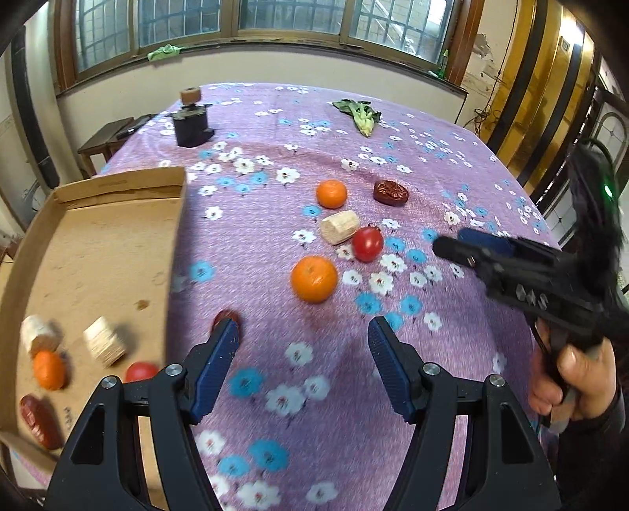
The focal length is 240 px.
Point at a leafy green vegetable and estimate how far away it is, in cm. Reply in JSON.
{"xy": [360, 114], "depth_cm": 41.6}
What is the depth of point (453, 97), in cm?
98.5
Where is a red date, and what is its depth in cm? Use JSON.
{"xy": [390, 193], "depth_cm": 26.3}
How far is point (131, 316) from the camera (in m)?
0.157
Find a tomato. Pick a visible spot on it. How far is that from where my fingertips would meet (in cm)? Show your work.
Where the fingertips would meet: at (301, 321), depth ≈ 13.1 cm
Tomato: at (368, 244), depth ≈ 20.8 cm
Ahead = object depth − fingertip depth = 20.8 − 13.1 = 7.7 cm
Right of the fingertips ≈ 5.8 cm
Down from the fingertips ≈ -4.7 cm
Total distance = √(ahead² + right² + down²) = √(7.7² + 5.8² + (-4.7)²) = 10.7 cm
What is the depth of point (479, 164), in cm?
43.7
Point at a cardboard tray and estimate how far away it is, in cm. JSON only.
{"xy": [117, 236], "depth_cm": 19.7}
